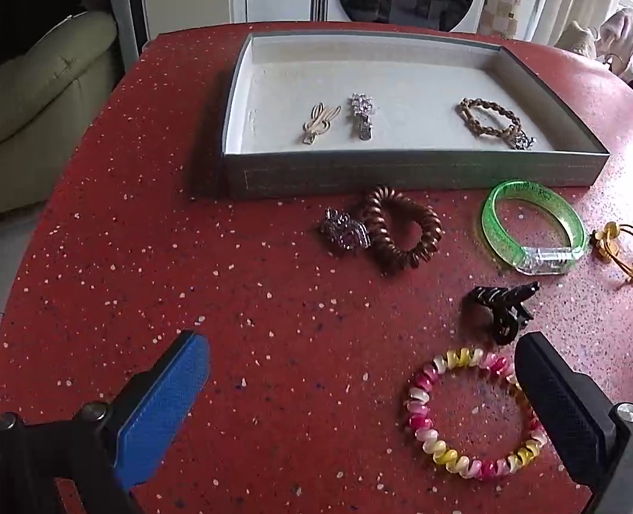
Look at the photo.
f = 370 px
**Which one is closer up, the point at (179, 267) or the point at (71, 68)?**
The point at (179, 267).

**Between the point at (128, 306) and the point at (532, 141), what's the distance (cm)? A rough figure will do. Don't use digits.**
Thirty-one centimetres.

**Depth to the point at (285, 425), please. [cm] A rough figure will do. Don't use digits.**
Fifteen centimetres.

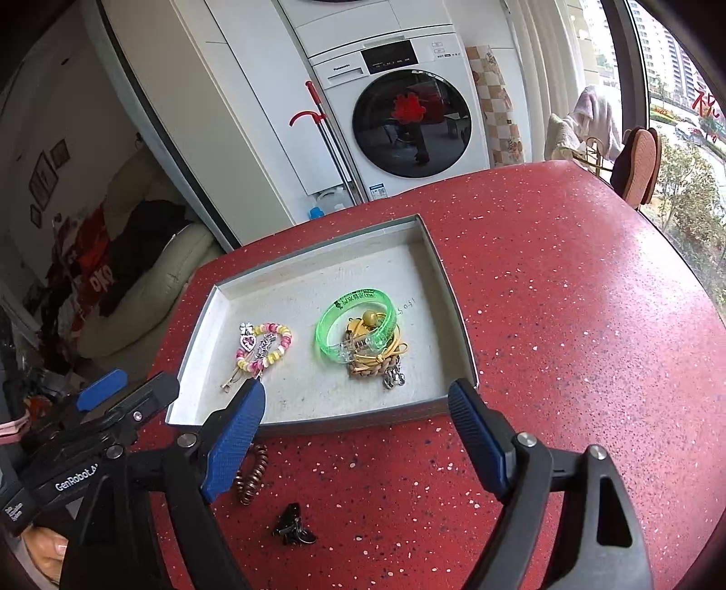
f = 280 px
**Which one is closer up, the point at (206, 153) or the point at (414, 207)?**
The point at (414, 207).

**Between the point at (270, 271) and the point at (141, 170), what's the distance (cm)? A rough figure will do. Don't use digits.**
One hundred forty-two centimetres.

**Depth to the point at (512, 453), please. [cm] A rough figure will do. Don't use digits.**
Six centimetres.

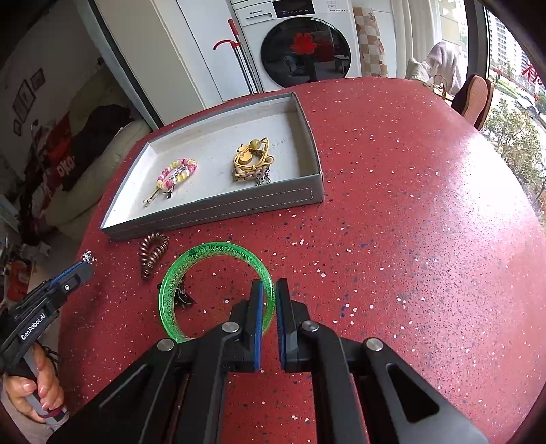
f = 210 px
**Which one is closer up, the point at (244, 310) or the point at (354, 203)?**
The point at (244, 310).

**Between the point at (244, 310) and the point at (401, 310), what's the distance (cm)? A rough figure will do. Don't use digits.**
Twelve centimetres.

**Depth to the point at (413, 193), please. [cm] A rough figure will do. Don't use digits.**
Seventeen centimetres.

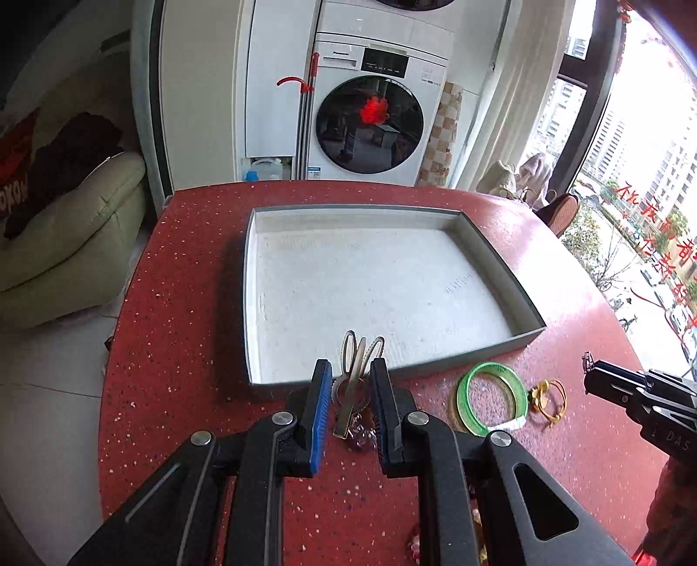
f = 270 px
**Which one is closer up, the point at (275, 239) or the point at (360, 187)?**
The point at (275, 239).

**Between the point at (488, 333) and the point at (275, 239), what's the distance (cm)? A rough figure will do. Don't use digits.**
Twenty-six centimetres.

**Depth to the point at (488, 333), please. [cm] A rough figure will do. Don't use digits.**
Twenty-six centimetres.

